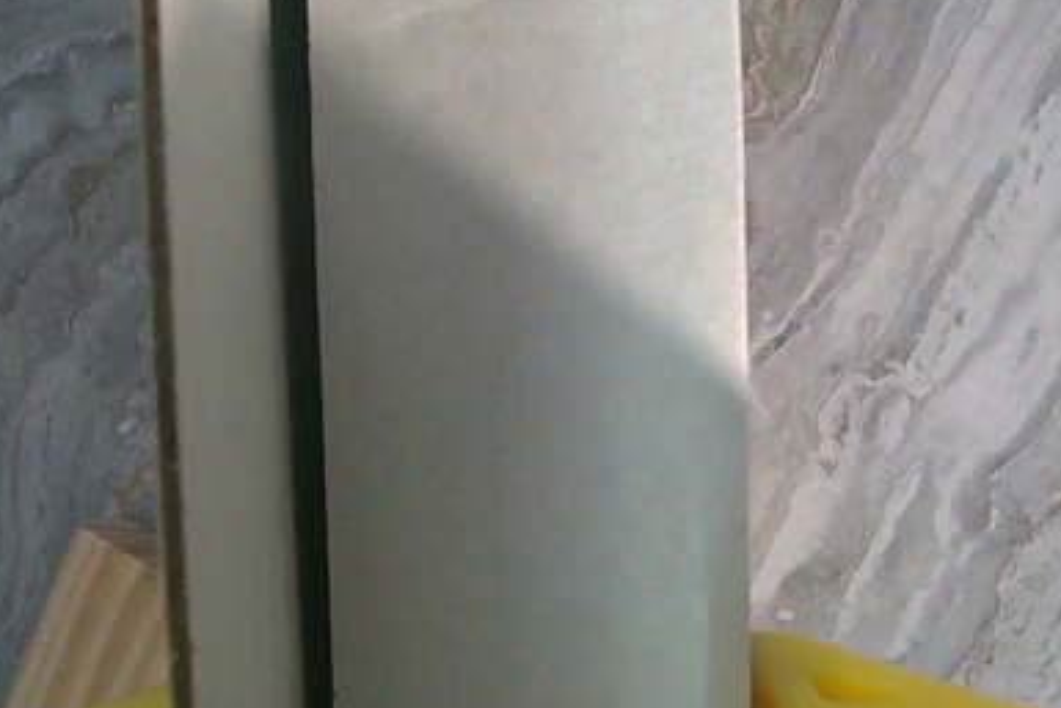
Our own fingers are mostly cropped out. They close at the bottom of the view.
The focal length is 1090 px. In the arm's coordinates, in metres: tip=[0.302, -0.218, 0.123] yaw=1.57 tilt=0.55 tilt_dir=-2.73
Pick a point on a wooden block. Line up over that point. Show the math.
Wooden block: pixel (97, 648)
Where the gripper would land: (538, 697)
Error right in the image ≈ -0.107 m
Error up in the image ≈ -0.027 m (as if seen from straight overhead; perspective puts the point's pixel above the landing spot)
Image right, in the arm's axes = (cos(yaw), sin(yaw)) = (cos(1.57), sin(1.57)) = (0.001, 1.000)
Image up, in the arm's axes = (-sin(yaw), cos(yaw)) = (-1.000, 0.001)
Move = error right × image right + error up × image up = -0.107 × (0.001, 1.000) + (-0.027) × (-1.000, 0.001) = (0.027, -0.107) m
Target = tip + move = (0.302, -0.218) + (0.027, -0.107) = (0.329, -0.325) m
Distance to move = √(0.027² + (-0.107)²) = 0.110 m
Lined up before the move (within 0.02 m)? 0.110 ≥ 0.02, so no
